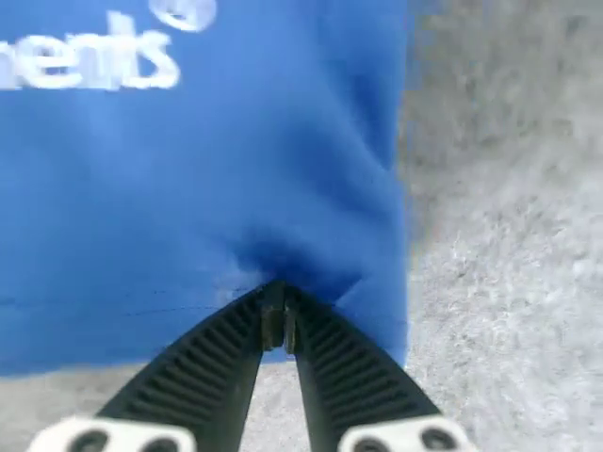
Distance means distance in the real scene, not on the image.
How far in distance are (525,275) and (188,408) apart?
0.133 meters

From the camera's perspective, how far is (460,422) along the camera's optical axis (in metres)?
0.190

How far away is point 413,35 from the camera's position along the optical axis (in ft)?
0.419

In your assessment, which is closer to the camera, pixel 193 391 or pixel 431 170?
pixel 193 391

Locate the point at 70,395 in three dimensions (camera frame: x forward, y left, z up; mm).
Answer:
(180, 95, -72)

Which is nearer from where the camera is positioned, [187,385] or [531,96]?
[187,385]

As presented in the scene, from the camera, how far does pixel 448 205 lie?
14.9cm

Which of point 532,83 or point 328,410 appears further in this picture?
point 532,83

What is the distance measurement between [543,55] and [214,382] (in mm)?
131

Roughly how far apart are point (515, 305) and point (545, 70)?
0.284 ft

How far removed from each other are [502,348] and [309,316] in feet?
0.335

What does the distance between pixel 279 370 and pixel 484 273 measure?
3.52 inches

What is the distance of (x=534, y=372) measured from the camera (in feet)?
0.589

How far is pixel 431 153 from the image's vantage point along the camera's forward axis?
142 mm

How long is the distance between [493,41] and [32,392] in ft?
0.712

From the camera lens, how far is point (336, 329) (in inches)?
4.30

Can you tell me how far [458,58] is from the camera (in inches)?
5.13

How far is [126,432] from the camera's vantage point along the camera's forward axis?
7.1cm

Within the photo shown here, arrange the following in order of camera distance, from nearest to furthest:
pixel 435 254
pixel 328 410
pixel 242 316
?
pixel 328 410, pixel 242 316, pixel 435 254

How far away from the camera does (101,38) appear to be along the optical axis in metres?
0.121

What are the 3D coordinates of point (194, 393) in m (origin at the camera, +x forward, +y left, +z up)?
(0.087, 0.021, -0.035)

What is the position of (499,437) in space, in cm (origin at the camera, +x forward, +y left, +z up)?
(19.4, -9.2, -9.7)

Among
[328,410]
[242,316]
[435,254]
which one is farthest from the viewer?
[435,254]
